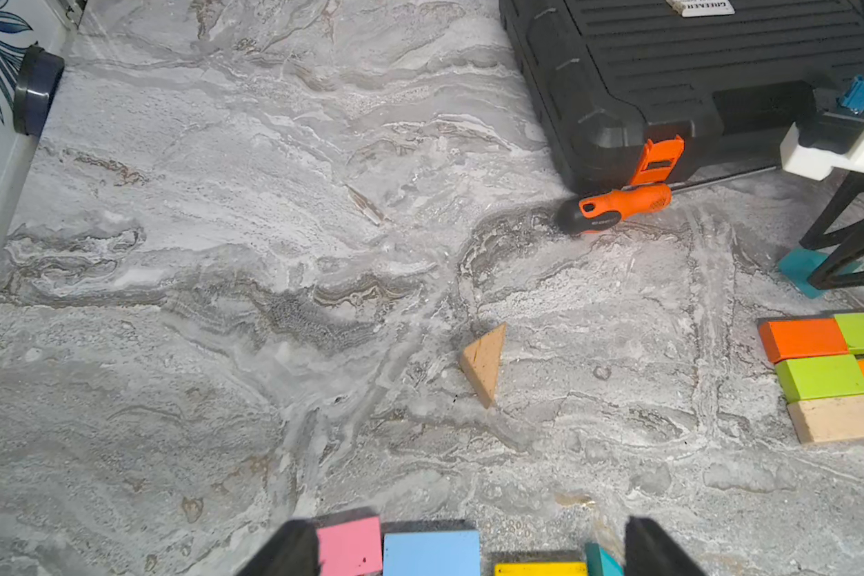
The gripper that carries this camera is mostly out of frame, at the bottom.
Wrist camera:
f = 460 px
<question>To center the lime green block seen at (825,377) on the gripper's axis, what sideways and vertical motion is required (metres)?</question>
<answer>0.276 metres right and 0.136 metres down</answer>
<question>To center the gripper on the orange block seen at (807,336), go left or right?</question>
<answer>Right</answer>
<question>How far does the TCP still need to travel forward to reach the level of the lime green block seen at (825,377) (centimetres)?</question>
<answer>Roughly 22.9 centimetres</answer>
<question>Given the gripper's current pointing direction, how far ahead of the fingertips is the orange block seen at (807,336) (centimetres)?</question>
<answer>Roughly 25.5 centimetres</answer>
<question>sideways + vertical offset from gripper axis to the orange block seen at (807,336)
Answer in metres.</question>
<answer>0.272 metres right and 0.118 metres down</answer>
